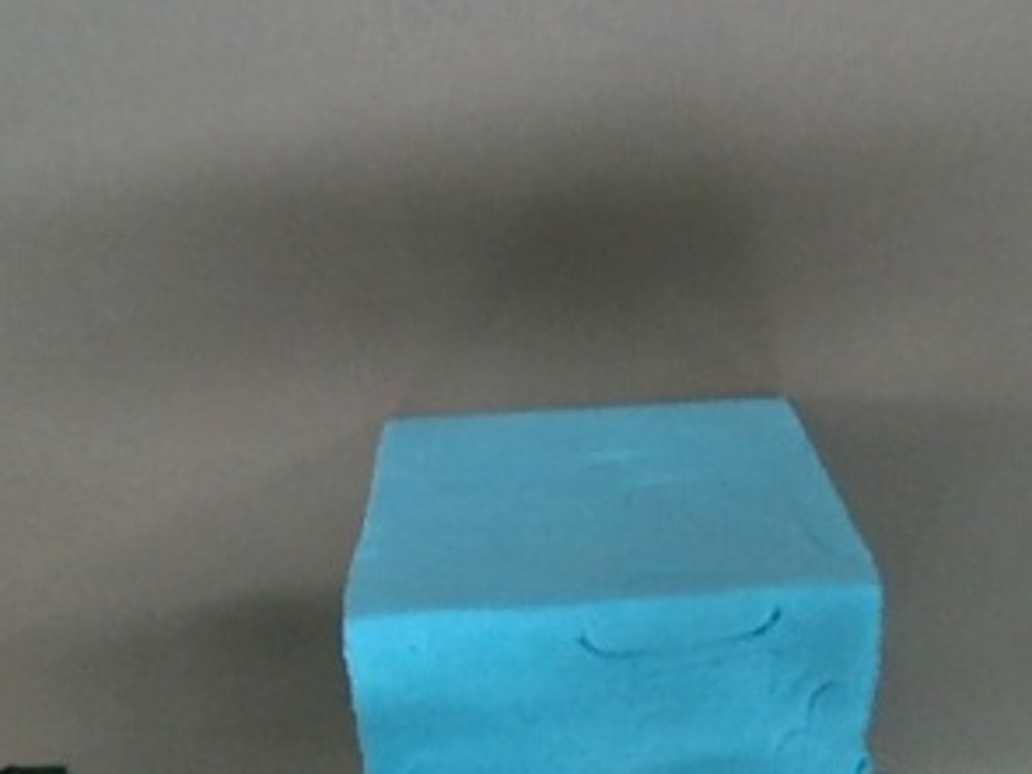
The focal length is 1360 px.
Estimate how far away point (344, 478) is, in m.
0.20
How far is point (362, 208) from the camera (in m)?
0.19
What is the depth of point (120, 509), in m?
0.20
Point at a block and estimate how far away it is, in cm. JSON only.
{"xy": [610, 611], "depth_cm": 14.7}
